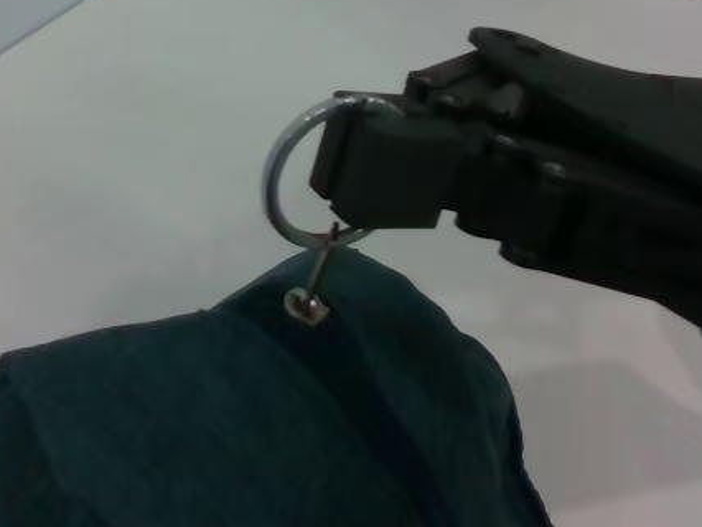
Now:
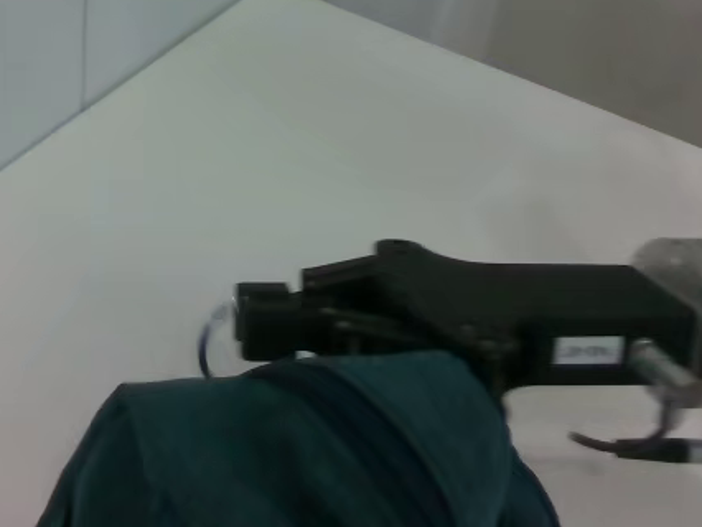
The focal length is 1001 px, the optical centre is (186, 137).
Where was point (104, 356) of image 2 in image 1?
[148, 220]
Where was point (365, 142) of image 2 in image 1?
[432, 13]
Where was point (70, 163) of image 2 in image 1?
[120, 21]
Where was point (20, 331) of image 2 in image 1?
[63, 191]
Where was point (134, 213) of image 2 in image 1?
[184, 76]
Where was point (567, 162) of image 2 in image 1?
[650, 43]
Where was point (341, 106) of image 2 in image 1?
out of view
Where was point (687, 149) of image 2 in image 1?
out of view
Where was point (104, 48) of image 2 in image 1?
out of view
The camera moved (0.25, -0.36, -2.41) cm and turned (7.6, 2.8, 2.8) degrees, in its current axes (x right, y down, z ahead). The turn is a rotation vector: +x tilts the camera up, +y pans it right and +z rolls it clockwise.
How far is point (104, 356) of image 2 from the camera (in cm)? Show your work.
In image 1: (148, 220)
Lens distortion: small
With the camera's turn undone = (148, 220) rotated by (-7.6, -2.8, -2.8) degrees = (105, 359)
Shift in y = 359 - 356 = 3 px, too small to triangulate
Estimated depth ~ 47.0 cm
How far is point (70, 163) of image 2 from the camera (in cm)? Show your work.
In image 1: (120, 21)
Lens distortion: small
With the camera's turn undone = (120, 21) rotated by (-7.6, -2.8, -2.8) degrees = (69, 159)
Shift in y = 159 - 163 = -4 px, too small to triangulate
Estimated depth ~ 57.7 cm
